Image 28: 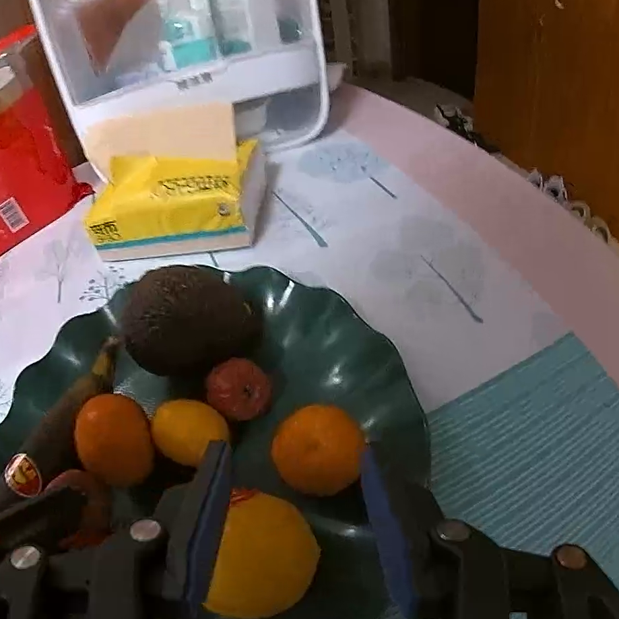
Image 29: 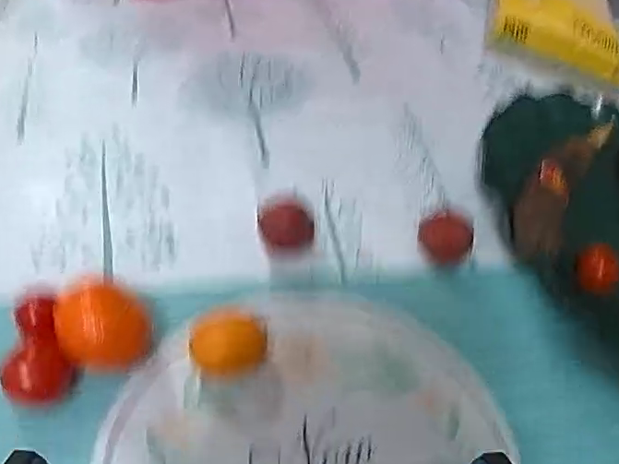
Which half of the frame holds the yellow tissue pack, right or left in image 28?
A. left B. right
A.
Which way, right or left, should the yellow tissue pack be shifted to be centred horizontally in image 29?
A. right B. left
B.
